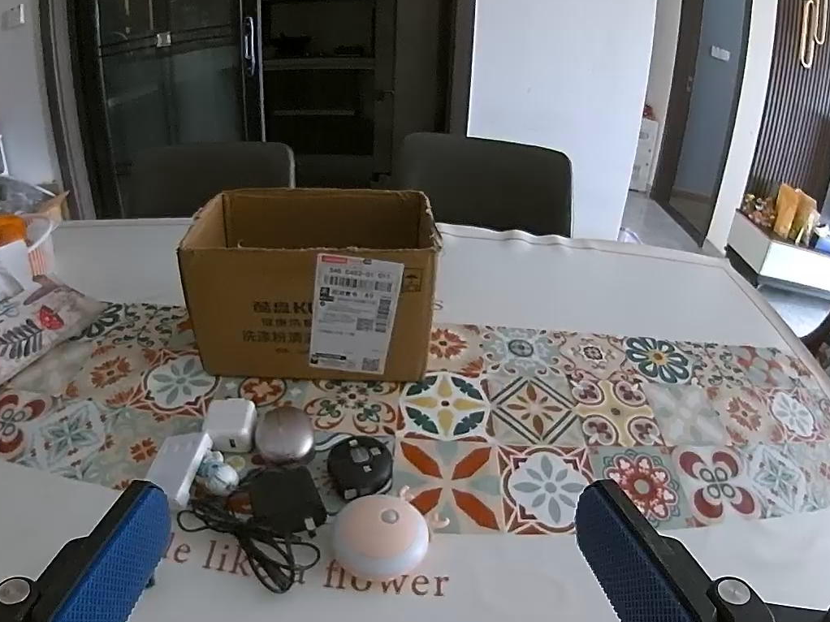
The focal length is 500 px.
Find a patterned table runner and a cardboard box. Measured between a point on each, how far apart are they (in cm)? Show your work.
Patterned table runner: at (706, 434), depth: about 44.2 cm
Cardboard box: at (254, 254), depth: about 41.3 cm
Gap across the image: about 48.6 cm
Depth gap = 44.2 - 41.3 = 2.9 cm
Total distance = sqrt(gap across the image^2 + depth gap^2) = sqrt(48.6^2 + 2.9^2) = 48.7 cm
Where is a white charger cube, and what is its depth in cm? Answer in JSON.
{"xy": [232, 419], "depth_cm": 42.2}
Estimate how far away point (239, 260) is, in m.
0.417
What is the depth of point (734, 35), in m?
2.449
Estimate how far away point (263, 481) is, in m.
0.372
